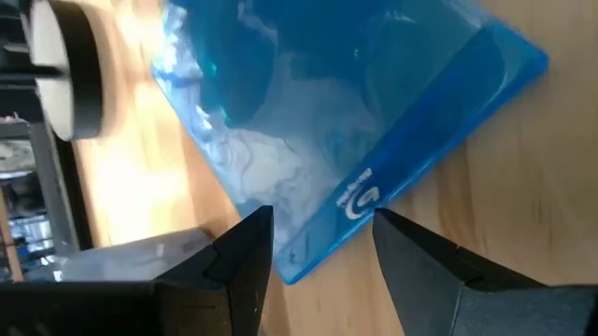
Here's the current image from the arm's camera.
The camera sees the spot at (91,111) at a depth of 32.8 centimetres.
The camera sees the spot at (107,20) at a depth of 28.7 centimetres.
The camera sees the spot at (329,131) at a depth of 12.8 centimetres.
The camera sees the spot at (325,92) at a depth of 12.6 centimetres.
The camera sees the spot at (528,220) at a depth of 9.7 centimetres.
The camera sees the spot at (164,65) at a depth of 20.6 centimetres.
